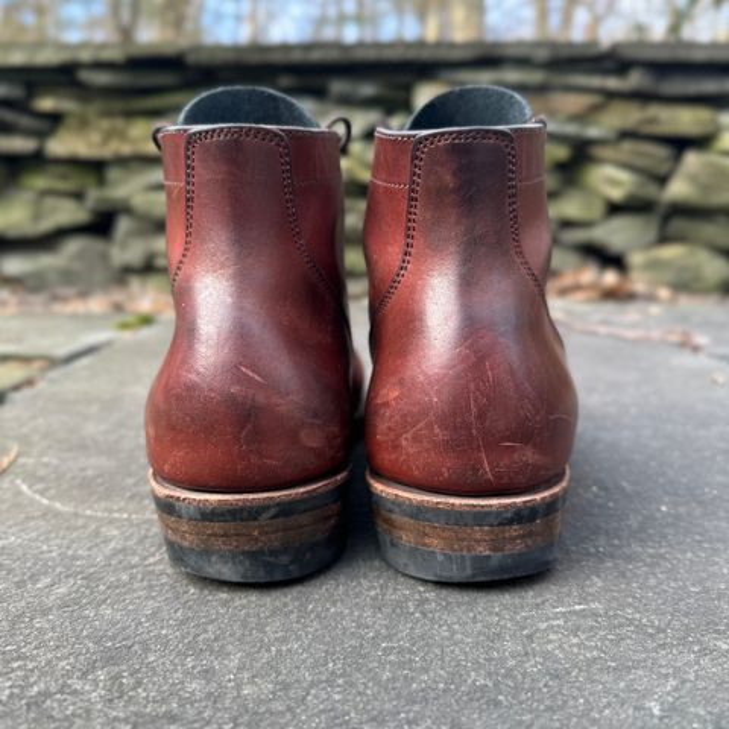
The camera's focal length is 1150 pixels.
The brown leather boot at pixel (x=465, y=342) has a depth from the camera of 41.8 cm.
